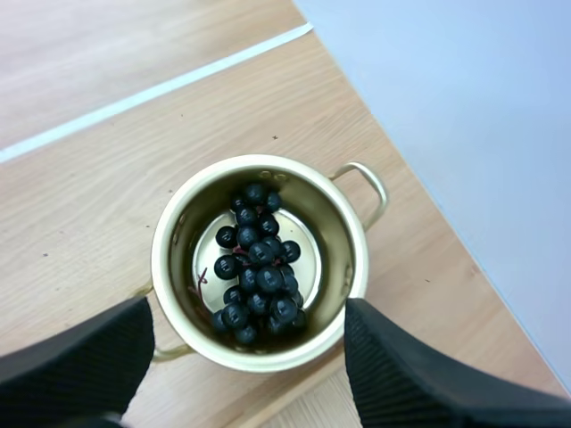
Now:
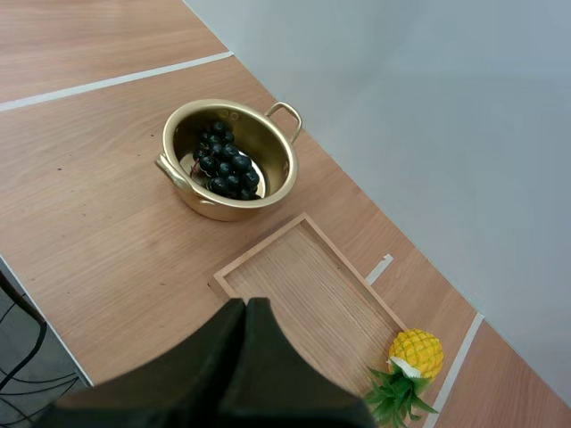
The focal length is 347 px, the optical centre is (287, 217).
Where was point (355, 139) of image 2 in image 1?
[486, 204]
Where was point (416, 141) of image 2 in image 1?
out of view
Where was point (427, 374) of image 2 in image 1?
out of view
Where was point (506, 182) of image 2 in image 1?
out of view
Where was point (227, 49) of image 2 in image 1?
[303, 20]
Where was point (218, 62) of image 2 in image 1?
[286, 47]
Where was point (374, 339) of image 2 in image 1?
out of view
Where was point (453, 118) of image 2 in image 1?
out of view
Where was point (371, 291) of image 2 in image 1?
out of view
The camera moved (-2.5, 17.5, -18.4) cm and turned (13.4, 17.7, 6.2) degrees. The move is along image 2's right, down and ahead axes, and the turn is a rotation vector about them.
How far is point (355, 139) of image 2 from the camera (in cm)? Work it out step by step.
Match in image 1: (486, 204)
Lens distortion: small
With the camera's turn undone = (486, 204) rotated by (-13.4, -17.7, -6.2) degrees = (365, 269)
Disparity in y = 269 - 139 = 130 px
Pixels from centre = 269 - 217 = 52 px
Depth = (focal length * move down - pixels from centre * move ahead) / disparity = (347 * 17.5 - 52 * (-18.4)) / 130 = (6072.5 - (-956.8)) / 130 = 7029.3 / 130 = 54.1 cm
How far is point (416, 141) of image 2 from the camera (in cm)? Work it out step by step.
Match in image 1: out of view, so can't triangulate
Depth by eye ~ 47.6 cm
